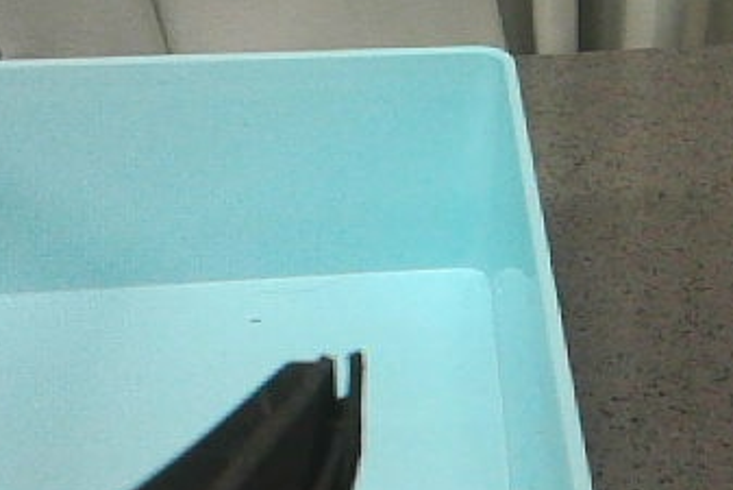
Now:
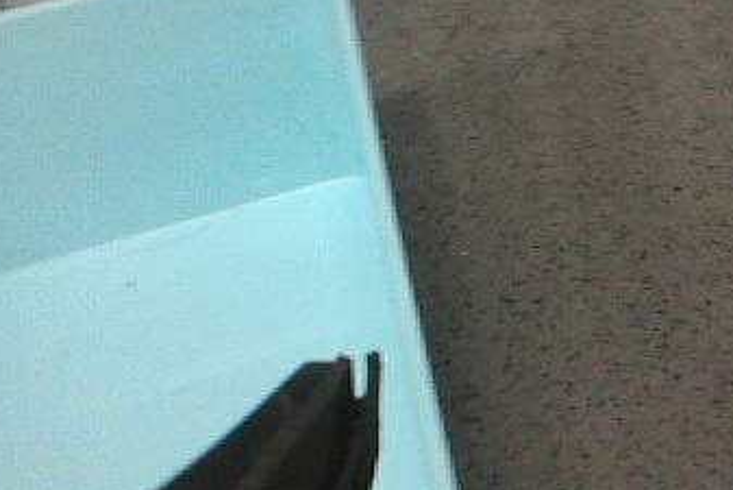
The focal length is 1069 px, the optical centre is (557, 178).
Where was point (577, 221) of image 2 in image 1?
[680, 355]
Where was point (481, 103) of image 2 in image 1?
[599, 230]
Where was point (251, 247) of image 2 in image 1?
[367, 315]
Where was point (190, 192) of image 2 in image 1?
[322, 253]
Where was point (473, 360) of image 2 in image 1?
hidden
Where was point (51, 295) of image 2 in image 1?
[174, 320]
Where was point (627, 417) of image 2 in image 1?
out of view
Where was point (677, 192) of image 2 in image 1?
out of view
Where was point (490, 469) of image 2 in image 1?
out of view
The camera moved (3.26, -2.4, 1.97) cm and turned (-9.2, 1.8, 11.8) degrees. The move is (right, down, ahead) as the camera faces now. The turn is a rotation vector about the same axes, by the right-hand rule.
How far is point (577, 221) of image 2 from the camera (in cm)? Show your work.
Match in image 1: (680, 355)
Lens distortion: small
With the camera's turn undone = (680, 355) rotated by (9.2, -1.8, -11.8) degrees = (661, 158)
Shift in x = 661 - 577 = 84 px
Pixels from centre = 661 - 557 = 104 px
Depth = (focal length · move right - pixels from centre · move ahead) / shift = (1069 · 3.26 - 104 · 1.97) / 84 = (3484.94 - 204.88) / 84 = 3280.06 / 84 = 39.0 cm
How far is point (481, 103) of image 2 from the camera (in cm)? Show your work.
Match in image 1: (599, 230)
Lens distortion: small
With the camera's turn undone = (599, 230) rotated by (9.2, -1.8, -11.8) degrees = (558, 53)
Shift in x = 558 - 481 = 77 px
Pixels from centre = 558 - 557 = 1 px
Depth = (focal length · move right - pixels from centre · move ahead) / shift = (1069 · 3.26 - 1 · 1.97) / 77 = (3484.94 - 1.97) / 77 = 3482.97 / 77 = 45.2 cm
